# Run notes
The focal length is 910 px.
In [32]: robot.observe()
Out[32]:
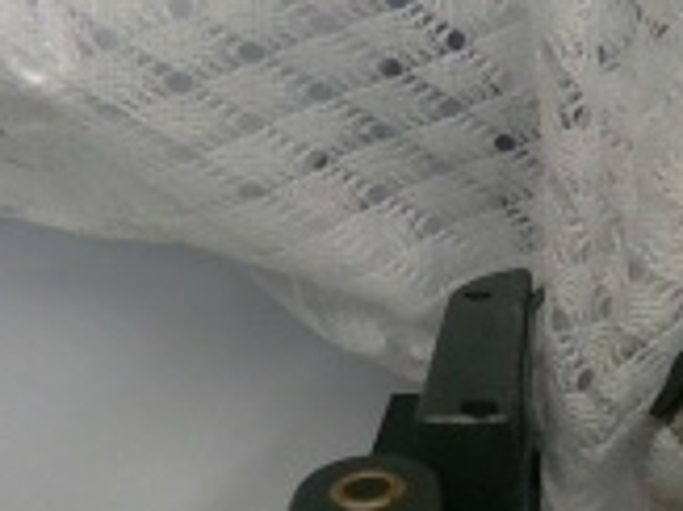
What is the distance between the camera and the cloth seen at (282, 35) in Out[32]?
10.3 cm

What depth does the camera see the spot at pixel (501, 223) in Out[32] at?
11.1 cm

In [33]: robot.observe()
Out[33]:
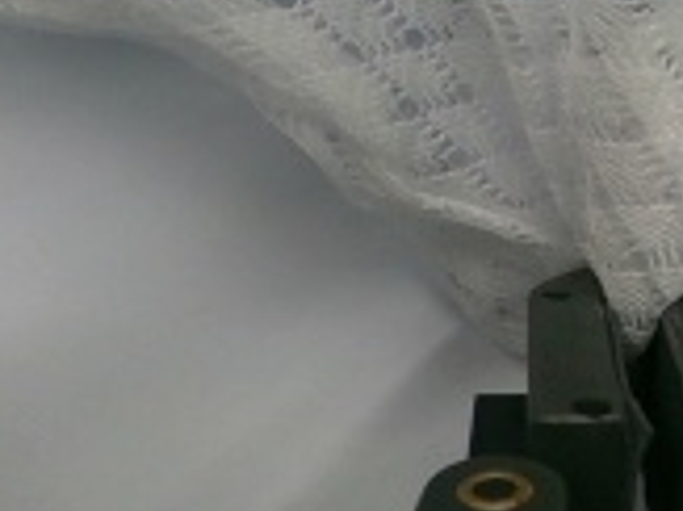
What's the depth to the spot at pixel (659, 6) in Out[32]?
8.4 cm

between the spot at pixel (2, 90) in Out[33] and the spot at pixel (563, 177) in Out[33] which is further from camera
the spot at pixel (2, 90) in Out[33]

